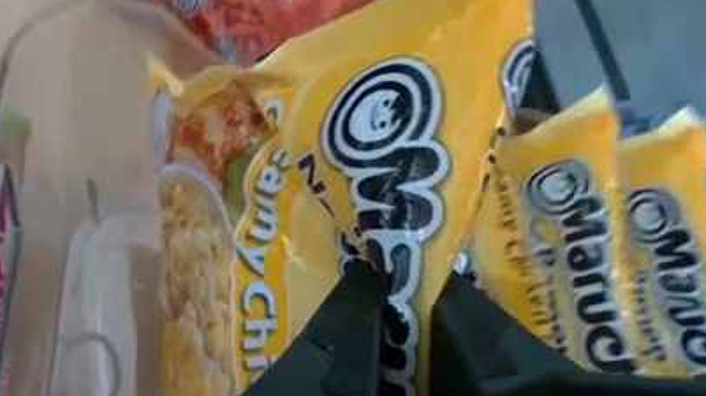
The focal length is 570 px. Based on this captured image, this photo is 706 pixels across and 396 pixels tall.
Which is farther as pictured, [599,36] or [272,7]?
[599,36]

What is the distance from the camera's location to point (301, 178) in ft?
0.349

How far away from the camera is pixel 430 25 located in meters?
0.094

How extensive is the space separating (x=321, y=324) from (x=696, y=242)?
163 mm

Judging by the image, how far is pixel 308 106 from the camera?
4.02 inches

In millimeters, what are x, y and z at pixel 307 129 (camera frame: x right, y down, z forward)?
(-8, -12, 102)

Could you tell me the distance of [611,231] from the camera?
0.614ft

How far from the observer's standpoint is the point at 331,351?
7.0 cm

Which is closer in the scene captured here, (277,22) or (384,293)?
(384,293)

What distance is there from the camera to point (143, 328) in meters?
0.209

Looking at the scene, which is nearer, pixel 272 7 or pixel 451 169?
pixel 451 169

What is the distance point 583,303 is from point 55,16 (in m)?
0.247

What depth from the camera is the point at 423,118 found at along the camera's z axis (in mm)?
91

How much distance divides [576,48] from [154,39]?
1.666m

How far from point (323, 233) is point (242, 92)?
36mm

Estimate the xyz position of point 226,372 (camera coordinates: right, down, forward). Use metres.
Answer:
(-0.029, 0.039, 0.127)

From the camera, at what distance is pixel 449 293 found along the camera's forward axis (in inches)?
3.51

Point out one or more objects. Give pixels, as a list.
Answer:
- clear bin [22, 146]
